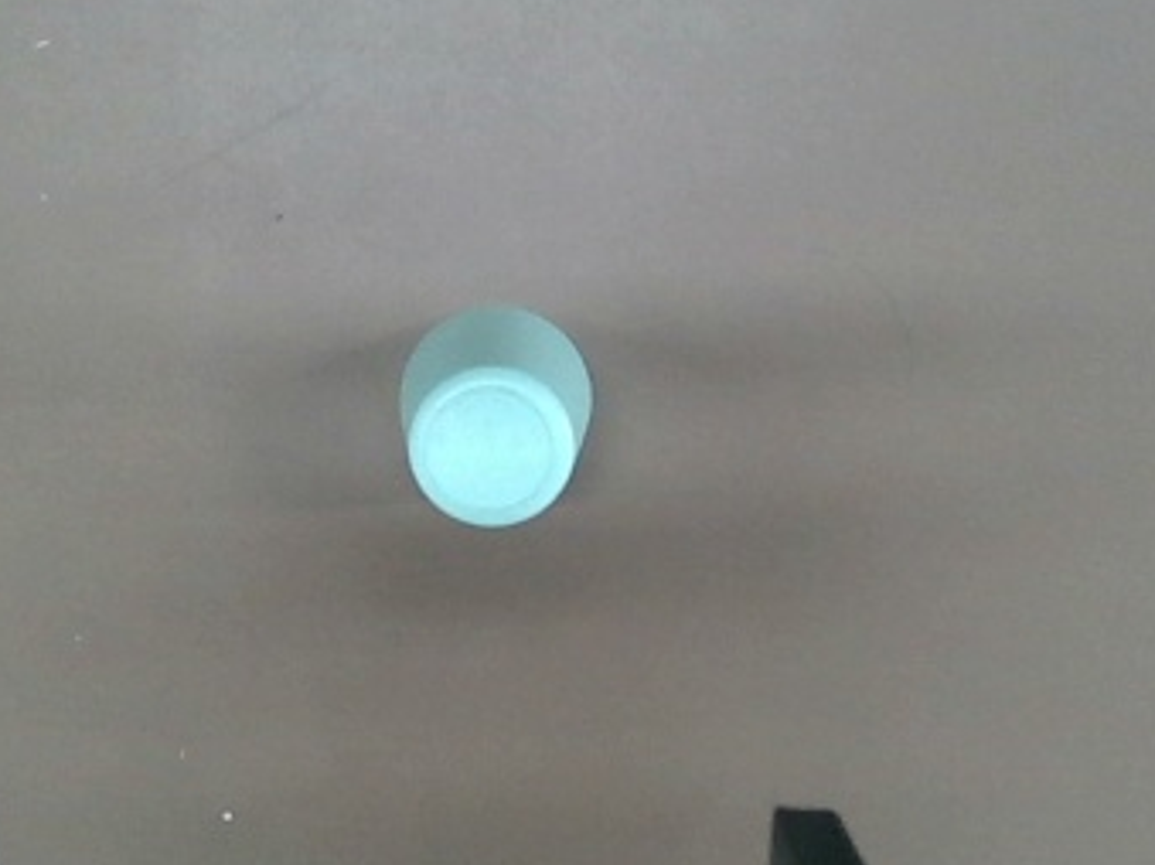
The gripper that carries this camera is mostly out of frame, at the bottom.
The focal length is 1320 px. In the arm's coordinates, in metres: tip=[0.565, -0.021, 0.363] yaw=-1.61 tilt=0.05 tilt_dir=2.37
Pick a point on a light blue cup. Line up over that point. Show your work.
Light blue cup: pixel (499, 389)
Where the gripper would land: (466, 417)
Offset right in the picture ≈ 0.010 m
Offset up in the picture ≈ 0.008 m
Picture right, in the arm's axes = (cos(yaw), sin(yaw)) = (cos(-1.61), sin(-1.61)) = (-0.039, -0.999)
Picture up, in the arm's axes = (-sin(yaw), cos(yaw)) = (0.999, -0.039)
Move = offset right * picture right + offset up * picture up = 0.010 * (-0.039, -0.999) + 0.008 * (0.999, -0.039) = (0.008, -0.010) m
Goal = tip + move = (0.565, -0.021) + (0.008, -0.010) = (0.573, -0.031) m
Distance to move = sqrt(0.008^2 + (-0.010)^2) = 0.013 m
Lined up before moving (within 0.02 m)? 0.013 < 0.02, so yes
